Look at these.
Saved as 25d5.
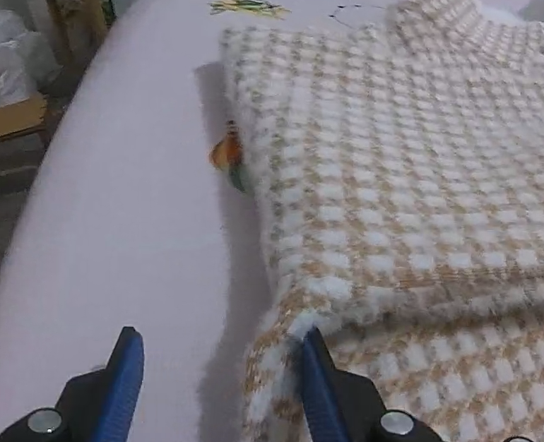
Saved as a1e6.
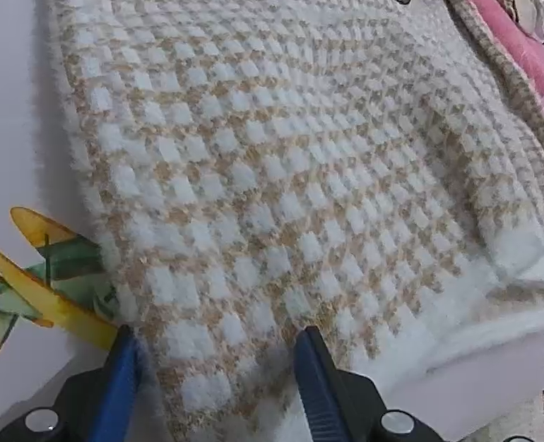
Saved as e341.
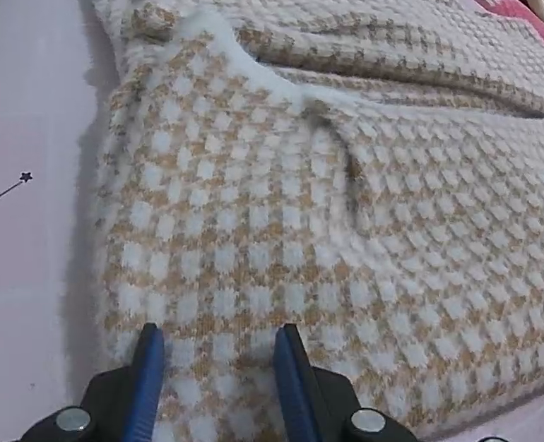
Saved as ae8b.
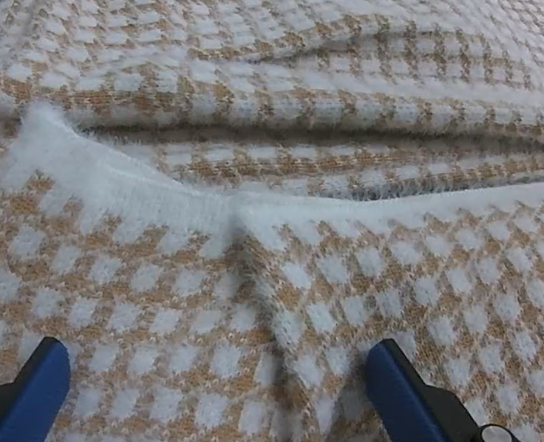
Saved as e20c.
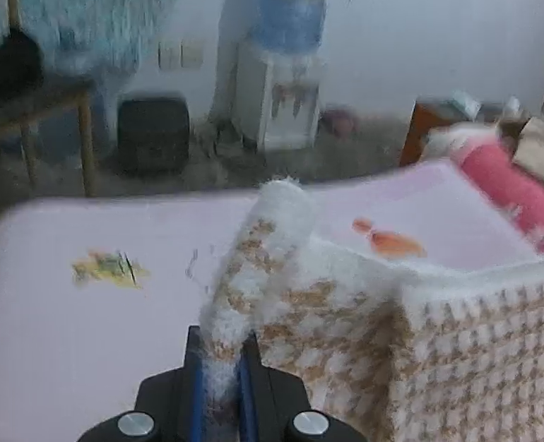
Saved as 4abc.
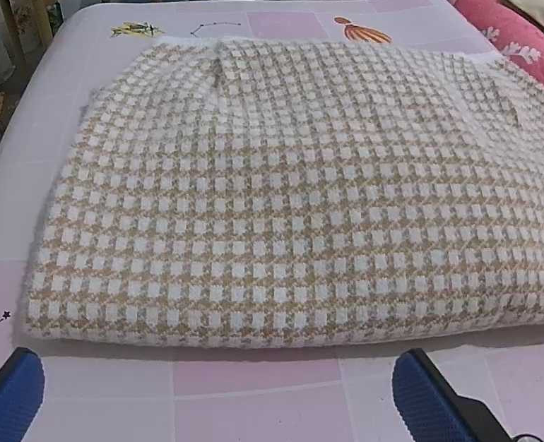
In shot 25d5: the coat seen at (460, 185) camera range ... 173 mm
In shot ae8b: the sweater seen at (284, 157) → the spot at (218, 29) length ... 65 mm
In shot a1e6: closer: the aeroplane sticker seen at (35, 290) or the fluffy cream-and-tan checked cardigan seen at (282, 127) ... The aeroplane sticker
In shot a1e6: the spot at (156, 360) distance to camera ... 104 mm
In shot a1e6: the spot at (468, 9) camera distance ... 411 mm
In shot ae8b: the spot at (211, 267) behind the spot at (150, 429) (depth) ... 22 mm
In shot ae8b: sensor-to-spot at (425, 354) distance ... 110 mm
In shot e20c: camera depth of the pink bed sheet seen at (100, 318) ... 312 mm
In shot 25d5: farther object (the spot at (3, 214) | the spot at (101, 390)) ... The spot at (3, 214)
